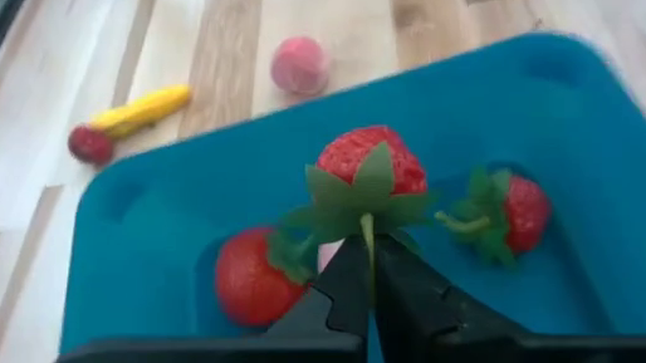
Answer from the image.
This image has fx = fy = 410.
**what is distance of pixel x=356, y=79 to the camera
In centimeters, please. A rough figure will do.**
23 centimeters

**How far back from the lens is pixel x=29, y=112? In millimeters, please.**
286 millimeters

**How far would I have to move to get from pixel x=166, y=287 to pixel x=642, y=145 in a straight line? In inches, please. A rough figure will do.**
7 inches

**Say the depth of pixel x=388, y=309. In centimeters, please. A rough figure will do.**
8 centimeters

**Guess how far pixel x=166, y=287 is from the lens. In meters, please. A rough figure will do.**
0.18 meters

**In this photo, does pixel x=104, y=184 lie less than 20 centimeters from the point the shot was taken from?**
Yes

